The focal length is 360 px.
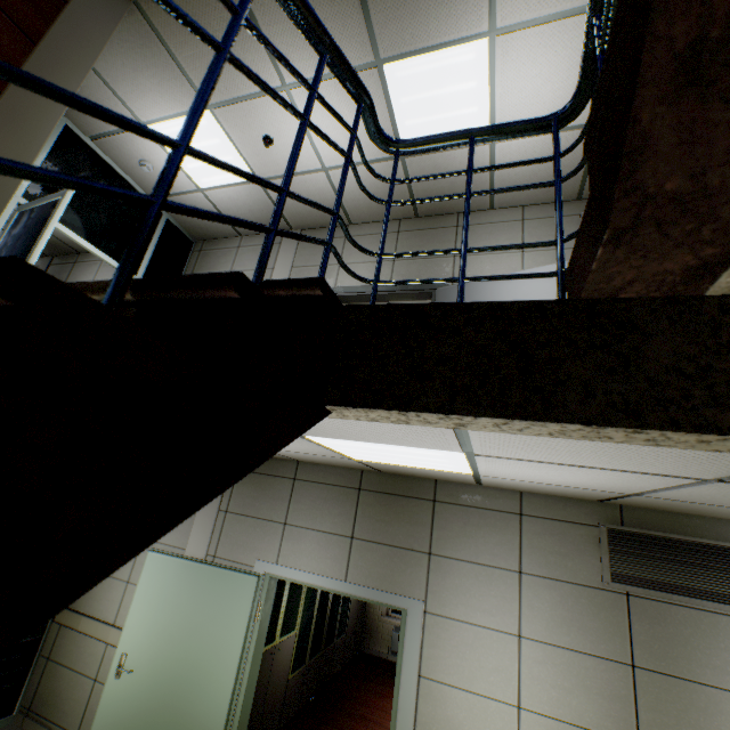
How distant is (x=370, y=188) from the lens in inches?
189

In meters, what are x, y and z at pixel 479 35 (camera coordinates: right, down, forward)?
(0.98, -2.81, 3.11)

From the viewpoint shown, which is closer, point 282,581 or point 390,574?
point 390,574

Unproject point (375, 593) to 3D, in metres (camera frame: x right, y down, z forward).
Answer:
(0.11, 2.23, 3.55)

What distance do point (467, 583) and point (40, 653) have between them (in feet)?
17.0

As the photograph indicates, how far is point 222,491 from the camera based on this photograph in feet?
2.00

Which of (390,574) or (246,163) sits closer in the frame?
(390,574)

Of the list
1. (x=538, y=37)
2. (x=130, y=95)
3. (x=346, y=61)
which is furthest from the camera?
(x=130, y=95)

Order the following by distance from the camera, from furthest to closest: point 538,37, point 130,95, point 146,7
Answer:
point 130,95
point 146,7
point 538,37

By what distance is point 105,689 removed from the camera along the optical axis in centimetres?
380

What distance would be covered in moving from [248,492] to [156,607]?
1.47 m

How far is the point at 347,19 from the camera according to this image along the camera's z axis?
314cm

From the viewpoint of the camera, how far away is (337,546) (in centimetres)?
385

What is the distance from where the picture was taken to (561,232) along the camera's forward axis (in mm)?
1200

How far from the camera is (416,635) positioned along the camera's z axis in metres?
3.32

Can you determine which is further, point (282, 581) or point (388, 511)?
point (282, 581)

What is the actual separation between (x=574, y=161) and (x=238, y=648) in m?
6.23

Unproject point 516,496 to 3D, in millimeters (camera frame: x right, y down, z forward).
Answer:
(1456, 1269, 3516)

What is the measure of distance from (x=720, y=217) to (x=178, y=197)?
21.1 feet

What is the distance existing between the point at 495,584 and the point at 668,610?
51.0 inches

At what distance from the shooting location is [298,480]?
4.25 m

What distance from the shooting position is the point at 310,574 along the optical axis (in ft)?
12.5

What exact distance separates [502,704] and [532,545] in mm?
1246
